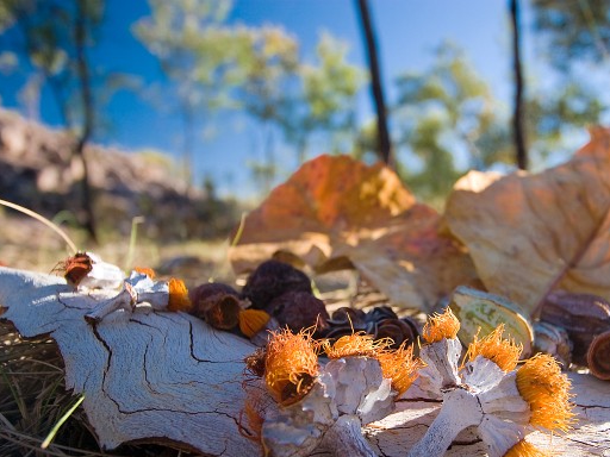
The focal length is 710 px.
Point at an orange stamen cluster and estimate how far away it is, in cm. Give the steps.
Location: (546, 392)
Edge pixels: (531, 357), (560, 430)
Size in pixels = √((560 − 531)² + (430 − 357)²) = 79 px
Real size ≈ 2.4 cm
Distance = focal length × real size ÷ size in pixels = 710 × 2.4 ÷ 79 = 21.6 cm
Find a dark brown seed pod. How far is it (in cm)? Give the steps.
Location: (578, 319)
Edge pixels: (546, 296), (602, 332)
Size in pixels = √((602 − 546)² + (332 − 296)²) = 67 px
Real size ≈ 2.8 cm
Distance = focal length × real size ÷ size in pixels = 710 × 2.8 ÷ 67 = 29.7 cm
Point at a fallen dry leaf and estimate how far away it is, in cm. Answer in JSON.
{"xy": [590, 219], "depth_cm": 37.8}
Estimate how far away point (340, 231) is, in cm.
40.9
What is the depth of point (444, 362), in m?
0.22
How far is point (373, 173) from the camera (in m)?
0.42
